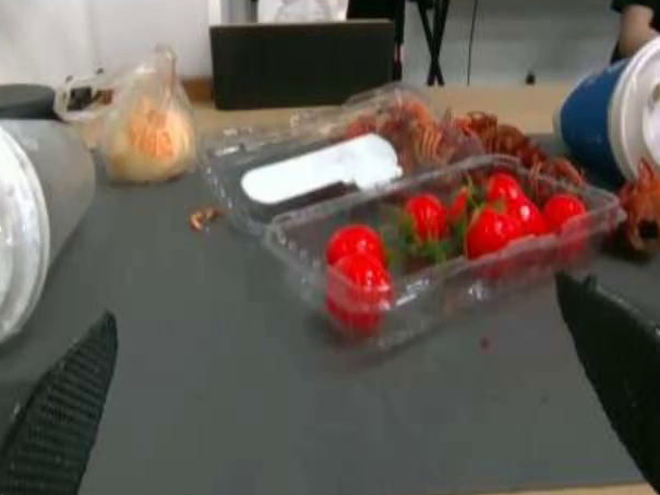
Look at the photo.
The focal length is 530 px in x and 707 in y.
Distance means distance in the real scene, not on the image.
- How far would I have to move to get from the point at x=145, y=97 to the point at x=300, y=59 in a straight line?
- Around 283 mm, point to point.
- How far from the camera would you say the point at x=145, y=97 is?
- 425 mm or so.
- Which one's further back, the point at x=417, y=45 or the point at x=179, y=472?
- The point at x=417, y=45 is the farther one.
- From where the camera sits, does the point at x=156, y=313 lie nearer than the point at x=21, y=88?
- yes
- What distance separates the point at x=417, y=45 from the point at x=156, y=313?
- Looks like 2393 mm.
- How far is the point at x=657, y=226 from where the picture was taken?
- 330 mm from the camera.
